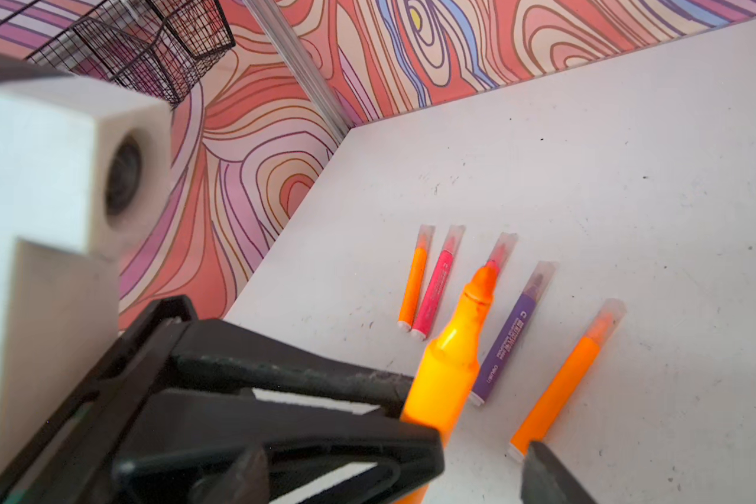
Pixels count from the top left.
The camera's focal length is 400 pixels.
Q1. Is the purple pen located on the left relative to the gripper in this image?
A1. No.

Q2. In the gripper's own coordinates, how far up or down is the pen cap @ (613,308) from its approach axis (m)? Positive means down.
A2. 0.103

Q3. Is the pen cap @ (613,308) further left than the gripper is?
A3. No.

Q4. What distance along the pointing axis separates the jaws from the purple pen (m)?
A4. 0.221

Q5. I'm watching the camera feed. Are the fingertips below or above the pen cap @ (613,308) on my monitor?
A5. Below.

